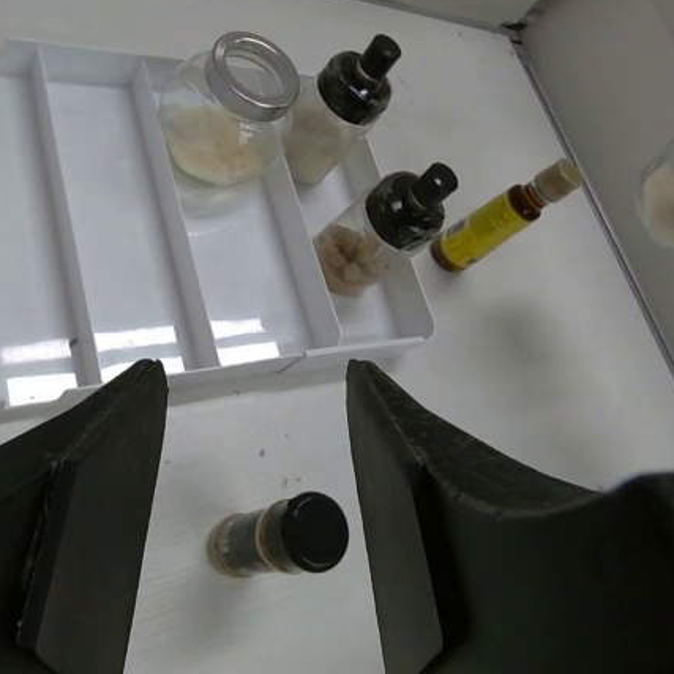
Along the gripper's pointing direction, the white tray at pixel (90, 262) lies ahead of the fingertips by 22 centimetres.
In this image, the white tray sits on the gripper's left.
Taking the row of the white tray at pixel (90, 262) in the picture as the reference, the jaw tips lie below it.
